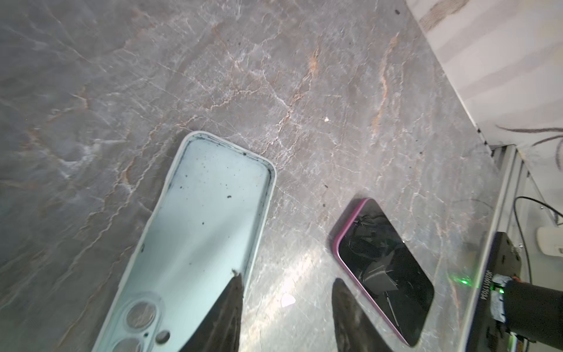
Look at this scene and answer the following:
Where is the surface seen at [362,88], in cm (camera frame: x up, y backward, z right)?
(9.8, -24.2, 9.1)

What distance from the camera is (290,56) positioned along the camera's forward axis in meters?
0.202

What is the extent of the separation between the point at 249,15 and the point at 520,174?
58.3 cm

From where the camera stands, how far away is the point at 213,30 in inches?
6.65

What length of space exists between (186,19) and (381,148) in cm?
23.2

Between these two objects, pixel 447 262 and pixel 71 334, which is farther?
pixel 447 262

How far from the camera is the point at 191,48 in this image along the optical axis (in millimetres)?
159

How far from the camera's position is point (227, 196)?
0.153 m

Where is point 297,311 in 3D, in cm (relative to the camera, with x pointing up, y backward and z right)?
(-10.8, -16.5, 0.8)

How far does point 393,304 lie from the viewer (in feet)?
0.668

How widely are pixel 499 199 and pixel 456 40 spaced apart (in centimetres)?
29.0

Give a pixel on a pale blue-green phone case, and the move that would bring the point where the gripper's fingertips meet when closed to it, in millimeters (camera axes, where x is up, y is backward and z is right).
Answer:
(201, 232), offset (11, -48, -62)

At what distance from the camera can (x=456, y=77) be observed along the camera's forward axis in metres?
0.412

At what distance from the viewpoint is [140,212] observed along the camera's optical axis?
0.129m

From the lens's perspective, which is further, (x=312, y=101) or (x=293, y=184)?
(x=312, y=101)

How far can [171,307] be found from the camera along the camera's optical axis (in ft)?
0.422

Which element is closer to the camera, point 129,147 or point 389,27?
point 129,147

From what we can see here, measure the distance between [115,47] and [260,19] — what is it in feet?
0.407
